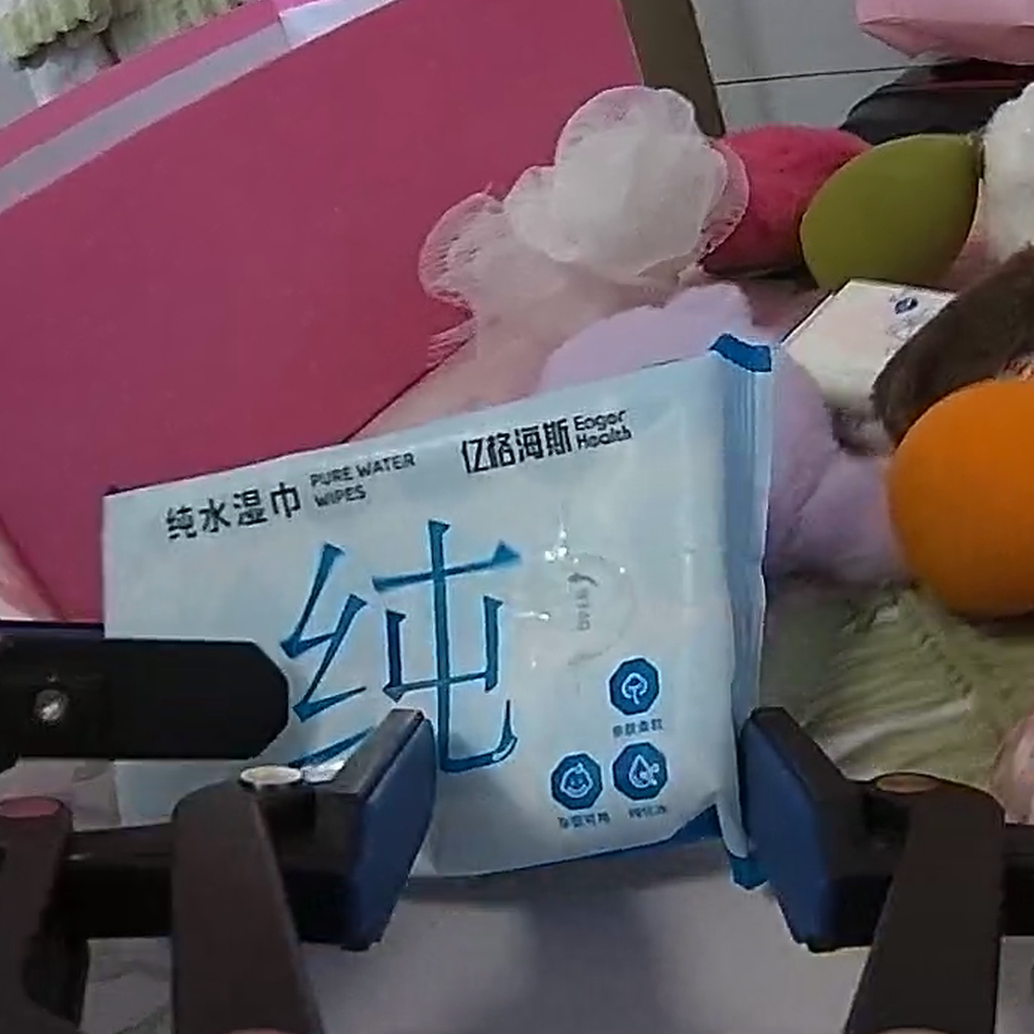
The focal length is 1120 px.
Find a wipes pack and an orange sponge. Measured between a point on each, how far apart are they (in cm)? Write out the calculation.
Wipes pack: at (543, 577), depth: about 14.8 cm
Orange sponge: at (1015, 475), depth: about 17.4 cm
Offset across the image: about 7.8 cm
Depth offset = 17.4 - 14.8 = 2.6 cm
Distance = sqrt(offset across the image^2 + depth offset^2) = sqrt(7.8^2 + 2.6^2) = 8.2 cm
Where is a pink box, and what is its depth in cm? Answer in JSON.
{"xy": [169, 274], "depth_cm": 26.6}
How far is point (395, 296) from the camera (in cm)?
32.7
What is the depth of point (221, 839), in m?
0.09
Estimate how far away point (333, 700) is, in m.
0.15
